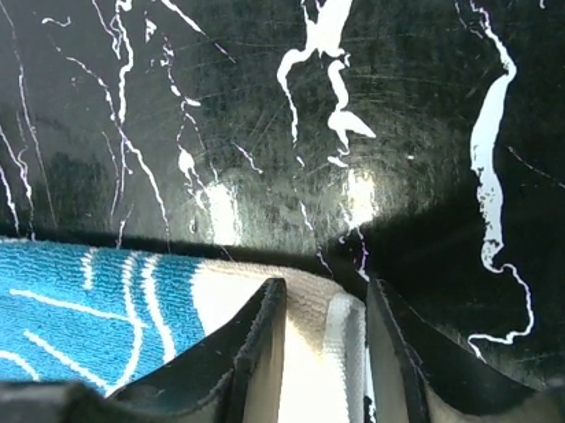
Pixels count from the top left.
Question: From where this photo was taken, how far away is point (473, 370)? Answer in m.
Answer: 0.081 m

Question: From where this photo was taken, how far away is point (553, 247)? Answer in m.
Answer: 0.124 m

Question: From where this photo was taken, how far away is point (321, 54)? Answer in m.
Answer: 0.143 m

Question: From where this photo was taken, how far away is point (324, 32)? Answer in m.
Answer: 0.141 m

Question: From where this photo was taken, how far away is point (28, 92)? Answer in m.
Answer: 0.203 m

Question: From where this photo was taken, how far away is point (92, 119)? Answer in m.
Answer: 0.190 m

